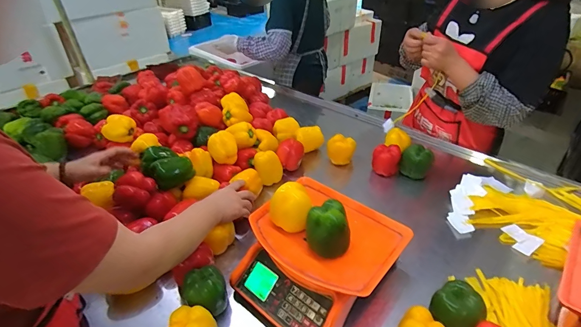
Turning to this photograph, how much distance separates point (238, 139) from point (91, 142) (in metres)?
0.610

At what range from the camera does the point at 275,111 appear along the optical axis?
4.004 feet

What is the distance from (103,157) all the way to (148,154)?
10.3 centimetres

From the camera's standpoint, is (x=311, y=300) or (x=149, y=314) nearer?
(x=311, y=300)

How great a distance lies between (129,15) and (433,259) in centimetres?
223.9

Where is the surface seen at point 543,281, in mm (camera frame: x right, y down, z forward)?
(536, 251, 689)

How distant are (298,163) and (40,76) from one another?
185.2 cm

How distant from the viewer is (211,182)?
0.943 meters

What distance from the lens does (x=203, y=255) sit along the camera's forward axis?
2.298 ft

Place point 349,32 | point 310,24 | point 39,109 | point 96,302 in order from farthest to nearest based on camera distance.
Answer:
point 349,32
point 310,24
point 39,109
point 96,302

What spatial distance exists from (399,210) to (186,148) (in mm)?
660

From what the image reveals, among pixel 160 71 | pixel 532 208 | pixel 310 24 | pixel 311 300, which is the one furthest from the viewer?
pixel 160 71

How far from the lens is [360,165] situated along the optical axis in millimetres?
1101

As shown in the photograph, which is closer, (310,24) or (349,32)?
(310,24)

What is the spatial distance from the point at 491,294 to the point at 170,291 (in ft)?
2.218

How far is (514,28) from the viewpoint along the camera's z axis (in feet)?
2.830

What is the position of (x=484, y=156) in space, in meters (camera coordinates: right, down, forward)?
(0.615, -0.023, 1.036)

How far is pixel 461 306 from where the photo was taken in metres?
0.565

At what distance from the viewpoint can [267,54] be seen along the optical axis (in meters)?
1.543

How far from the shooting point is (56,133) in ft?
3.819

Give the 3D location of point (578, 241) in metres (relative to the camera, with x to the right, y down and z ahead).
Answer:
(0.551, 0.149, 0.619)

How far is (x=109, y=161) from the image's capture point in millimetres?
830

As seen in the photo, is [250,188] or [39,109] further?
[39,109]
